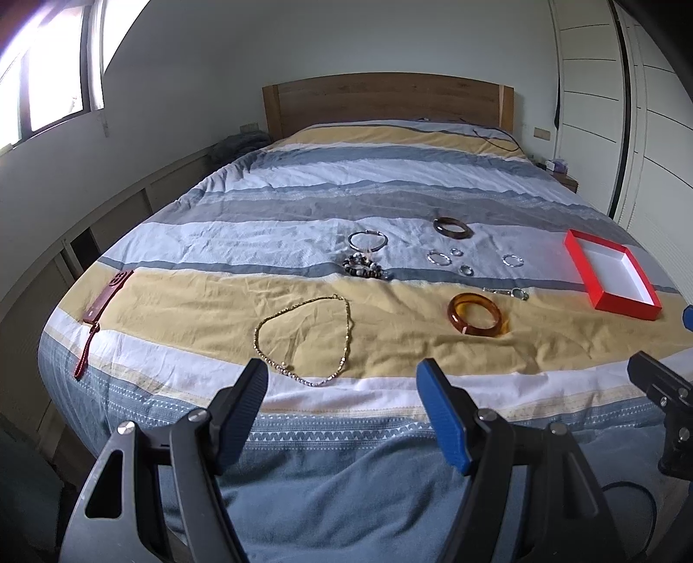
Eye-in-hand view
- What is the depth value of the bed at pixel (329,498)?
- Approx. 151 mm.
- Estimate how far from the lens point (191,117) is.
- Approx. 1371 mm.
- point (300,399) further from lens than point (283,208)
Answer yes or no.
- No.
